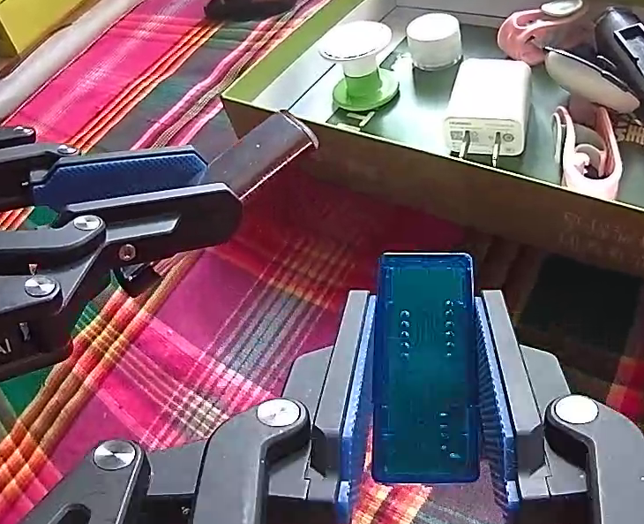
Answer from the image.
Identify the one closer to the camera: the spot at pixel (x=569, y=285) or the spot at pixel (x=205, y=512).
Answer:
The spot at pixel (x=205, y=512) is the nearer one.
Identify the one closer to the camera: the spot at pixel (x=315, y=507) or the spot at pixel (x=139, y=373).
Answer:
The spot at pixel (x=315, y=507) is the nearer one.
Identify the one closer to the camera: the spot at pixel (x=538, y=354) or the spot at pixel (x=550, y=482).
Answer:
The spot at pixel (x=550, y=482) is the nearer one.
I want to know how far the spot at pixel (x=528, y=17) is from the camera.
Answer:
The depth is 0.233 metres.
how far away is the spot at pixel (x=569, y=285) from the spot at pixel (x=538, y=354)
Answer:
It's about 0.089 metres.
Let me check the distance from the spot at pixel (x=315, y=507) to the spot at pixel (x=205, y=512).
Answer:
Around 0.016 metres.
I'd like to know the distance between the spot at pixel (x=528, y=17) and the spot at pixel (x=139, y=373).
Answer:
I'd say 0.240 metres.
